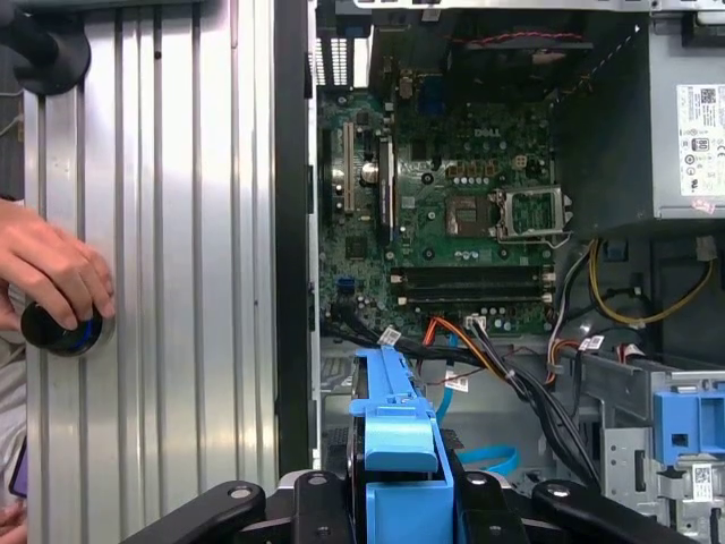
Prompt: Which is farther from the spot the photo was taken from, the spot at pixel (x=488, y=109) or the spot at pixel (x=461, y=490)?
A) the spot at pixel (x=461, y=490) B) the spot at pixel (x=488, y=109)
Response: B) the spot at pixel (x=488, y=109)

Prompt: Tell me how far into the scene the spot at pixel (x=114, y=99) sits, measured from the camera.
A) 29 cm B) 46 cm
Response: B) 46 cm

Prompt: How far from the spot at pixel (x=114, y=99) is the spot at pixel (x=229, y=251)?
A) 11 cm B) 35 cm C) 20 cm D) 6 cm
Response: C) 20 cm

